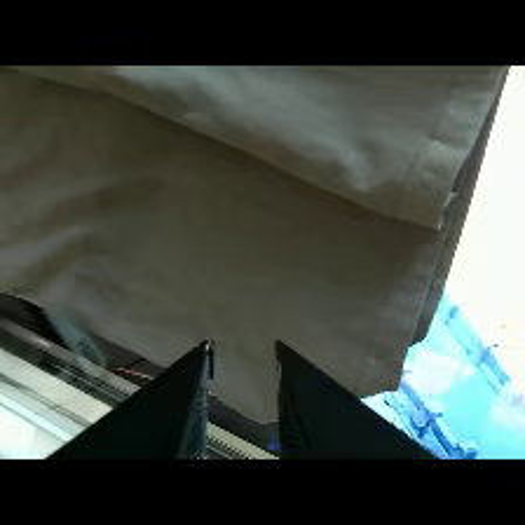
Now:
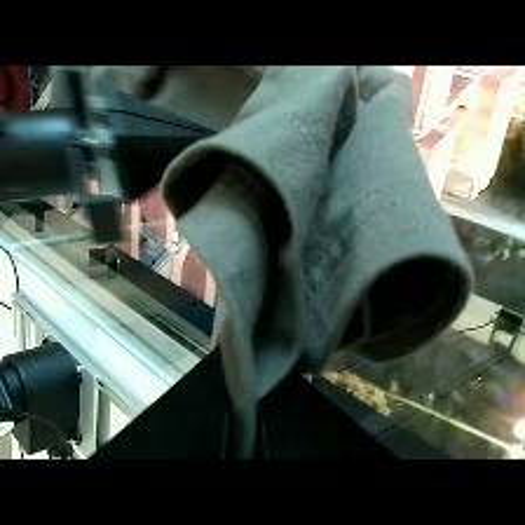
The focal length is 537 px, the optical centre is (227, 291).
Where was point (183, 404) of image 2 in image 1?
on the gripper
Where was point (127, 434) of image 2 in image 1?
on the gripper
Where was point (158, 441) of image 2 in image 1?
on the gripper
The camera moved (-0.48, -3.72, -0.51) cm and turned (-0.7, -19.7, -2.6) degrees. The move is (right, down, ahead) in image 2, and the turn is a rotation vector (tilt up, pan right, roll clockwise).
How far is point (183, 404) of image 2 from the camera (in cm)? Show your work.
Match in image 1: it moves with the camera, so can't triangulate
Estimated depth ≈ 11.9 cm
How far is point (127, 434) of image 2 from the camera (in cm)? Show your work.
Match in image 1: it moves with the camera, so can't triangulate
Estimated depth ≈ 10.8 cm
